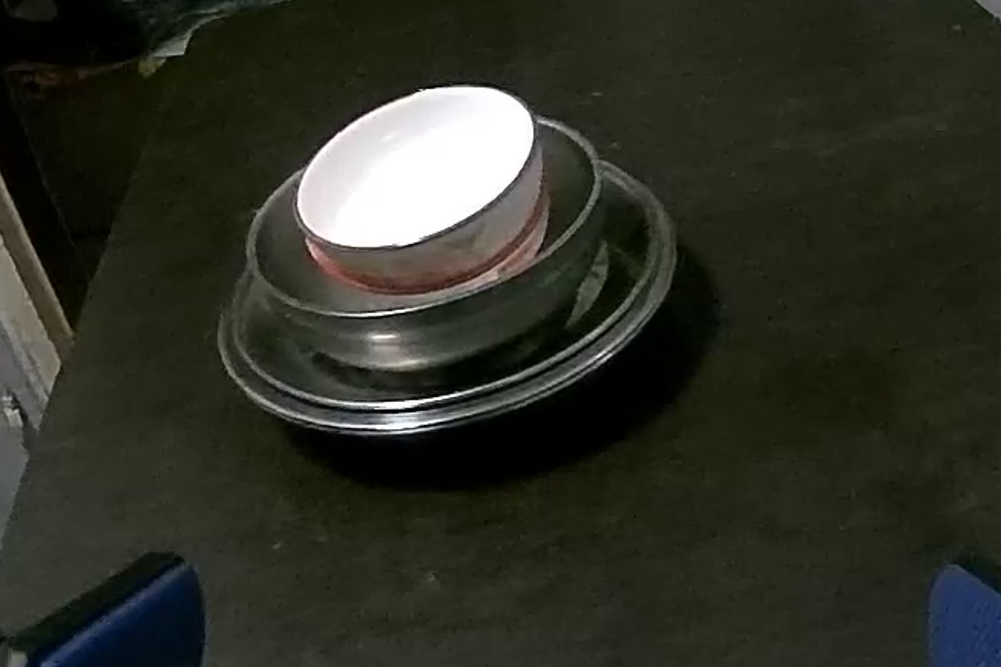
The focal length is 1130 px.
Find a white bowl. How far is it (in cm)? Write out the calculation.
Location: (428, 190)
Edge pixels: (305, 239), (539, 148)
Apparent span = √((539 - 305)² + (239 - 148)²) = 251 px
Physical span ≈ 8.0 cm
Distance = focal length · physical span / apparent span = 1130 · 8.0 / 251 = 36.0 cm
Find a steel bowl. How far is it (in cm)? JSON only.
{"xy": [361, 328], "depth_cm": 34.5}
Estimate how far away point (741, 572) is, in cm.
31.3
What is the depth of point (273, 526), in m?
0.359
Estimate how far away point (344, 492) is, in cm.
36.7
